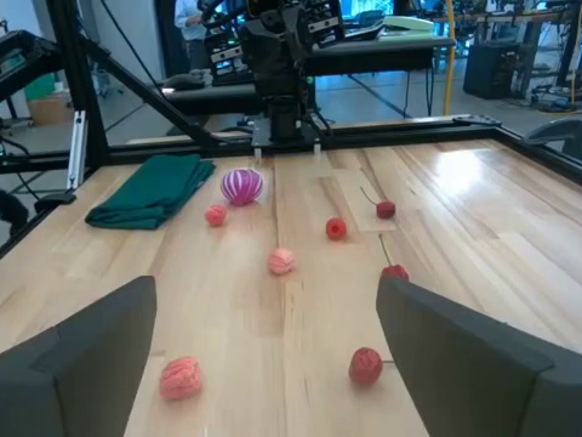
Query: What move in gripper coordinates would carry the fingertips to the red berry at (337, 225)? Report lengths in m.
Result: 0.099 metres to the right, 0.099 metres down and 0.305 metres forward
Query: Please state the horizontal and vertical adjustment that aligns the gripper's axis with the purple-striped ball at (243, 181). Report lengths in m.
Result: 0.002 metres to the left and 0.077 metres down
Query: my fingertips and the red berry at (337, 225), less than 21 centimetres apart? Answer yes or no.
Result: no
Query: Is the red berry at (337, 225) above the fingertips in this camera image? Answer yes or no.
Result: yes
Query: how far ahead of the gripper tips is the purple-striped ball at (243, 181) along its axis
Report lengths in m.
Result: 0.409 metres
